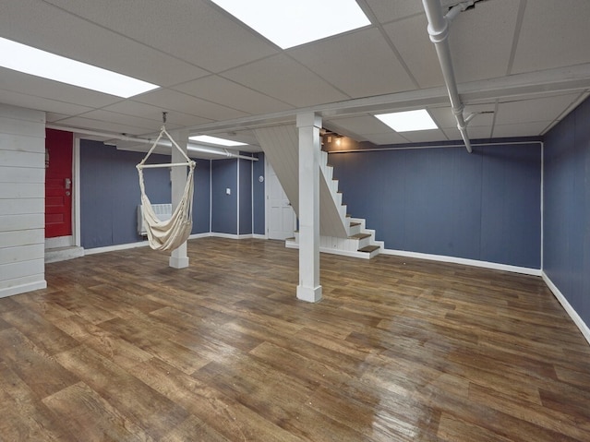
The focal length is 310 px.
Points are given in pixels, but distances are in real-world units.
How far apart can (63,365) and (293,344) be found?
1714 mm

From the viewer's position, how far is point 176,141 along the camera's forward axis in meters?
4.99

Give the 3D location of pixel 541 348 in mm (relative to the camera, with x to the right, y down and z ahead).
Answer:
(2075, 1071, 2579)

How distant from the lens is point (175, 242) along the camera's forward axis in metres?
3.96

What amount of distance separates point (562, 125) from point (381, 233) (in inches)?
135

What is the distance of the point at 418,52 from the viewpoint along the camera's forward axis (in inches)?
83.4

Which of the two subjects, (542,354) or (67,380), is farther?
(542,354)

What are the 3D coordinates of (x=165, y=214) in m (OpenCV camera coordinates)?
(-3.16, -0.16, 7.51)

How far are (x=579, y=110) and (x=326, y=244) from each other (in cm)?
444

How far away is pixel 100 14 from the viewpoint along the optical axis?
68.0 inches

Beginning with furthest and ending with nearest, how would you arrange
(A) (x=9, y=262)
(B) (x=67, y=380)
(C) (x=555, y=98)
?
(A) (x=9, y=262) → (C) (x=555, y=98) → (B) (x=67, y=380)

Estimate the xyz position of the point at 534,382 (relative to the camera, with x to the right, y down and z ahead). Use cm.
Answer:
(164, 111, 210)

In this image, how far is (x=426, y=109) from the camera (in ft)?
11.6

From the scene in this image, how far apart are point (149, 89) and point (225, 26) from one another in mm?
1531

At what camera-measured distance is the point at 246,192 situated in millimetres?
8494

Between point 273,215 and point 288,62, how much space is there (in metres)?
6.14

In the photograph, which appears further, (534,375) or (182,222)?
(182,222)

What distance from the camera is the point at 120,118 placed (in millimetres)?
4140

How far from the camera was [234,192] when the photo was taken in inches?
331

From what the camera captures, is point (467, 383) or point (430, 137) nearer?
point (467, 383)

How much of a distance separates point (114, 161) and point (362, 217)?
554cm

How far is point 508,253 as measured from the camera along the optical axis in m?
5.20

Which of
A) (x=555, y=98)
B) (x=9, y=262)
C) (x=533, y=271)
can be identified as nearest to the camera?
(x=555, y=98)
